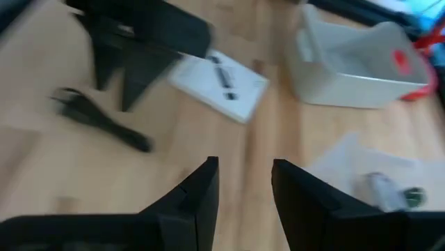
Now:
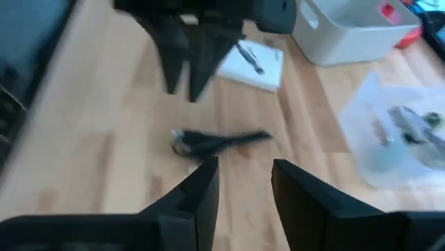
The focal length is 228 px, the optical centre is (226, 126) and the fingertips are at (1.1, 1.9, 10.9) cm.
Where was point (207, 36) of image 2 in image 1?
[139, 51]
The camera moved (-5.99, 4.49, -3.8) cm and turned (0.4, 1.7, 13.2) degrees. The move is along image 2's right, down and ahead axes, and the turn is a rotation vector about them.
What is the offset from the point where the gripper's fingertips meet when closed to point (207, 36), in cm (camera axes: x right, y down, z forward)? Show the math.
In image 1: (139, 51)
Lens distortion: small
Corrected for the turn = (139, 51) rotated by (-0.4, -1.7, -13.2) degrees = (116, 75)
Parallax in x = 116 - 207 = -91 px
Pixels from centre = 116 - 226 = -110 px
Depth = (focal length · move right - pixels from centre · move ahead) / parallax = (228 · (-5.99) - (-110) · (-3.8)) / (-91) = (-1365.72 - 418) / (-91) = -1783.72 / (-91) = 19.6 cm
Right of the camera = (x - centre x) · depth / focal length = (207 - 226) · 19.6 / 228 = -1.6 cm
Down from the camera = (y - centre y) · depth / focal length = (36 - 126) · 19.6 / 228 = -7.7 cm
From the fingertips = (right, down, depth) - fingertips = (-1.6, -7.7, 19.6) - (1.1, 1.9, 10.9) = (-2.7, -9.6, 8.7) cm
If I closed now, would that point be between the fingertips? no
